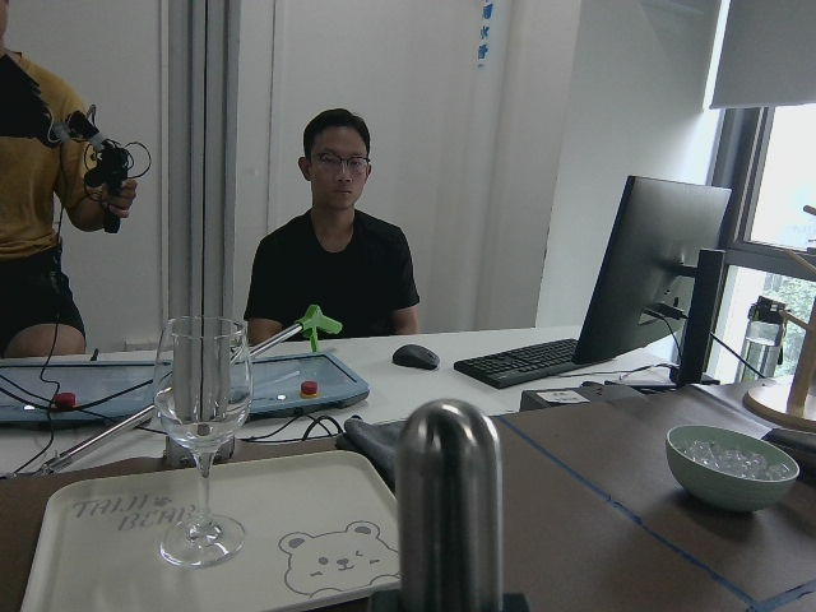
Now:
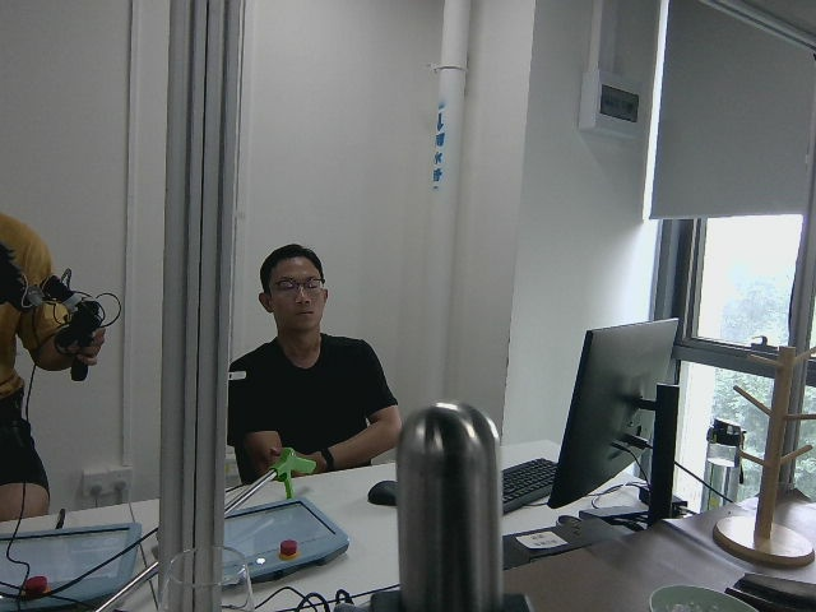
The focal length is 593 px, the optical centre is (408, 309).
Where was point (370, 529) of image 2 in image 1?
[391, 385]
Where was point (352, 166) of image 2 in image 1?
[393, 41]
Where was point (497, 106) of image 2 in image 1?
out of view
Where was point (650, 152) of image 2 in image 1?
[720, 33]
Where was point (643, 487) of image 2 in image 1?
[674, 367]
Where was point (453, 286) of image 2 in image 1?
[493, 174]
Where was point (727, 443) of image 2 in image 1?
[769, 321]
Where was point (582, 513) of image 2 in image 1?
[608, 382]
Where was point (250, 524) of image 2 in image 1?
[273, 372]
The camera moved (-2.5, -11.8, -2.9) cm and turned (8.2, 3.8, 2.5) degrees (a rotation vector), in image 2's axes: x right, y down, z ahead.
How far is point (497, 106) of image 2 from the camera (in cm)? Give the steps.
In image 1: out of view, so can't triangulate
Depth ≈ 248.0 cm
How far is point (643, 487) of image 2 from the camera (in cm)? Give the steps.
In image 1: (674, 367)
Lens distortion: small
With the camera's turn undone = (674, 367) rotated by (-8.2, -3.8, -2.5) degrees = (638, 441)
Shift in y = 441 - 487 = -46 px
Pixels from centre = 441 - 309 = 132 px
Depth = (focal length × move down - pixels from centre × move ahead) / shift = (593 × (-11.8) - 132 × (-2.9)) / (-46) = (-6997.4 - (-382.8)) / (-46) = -6614.6 / (-46) = 143.8 cm
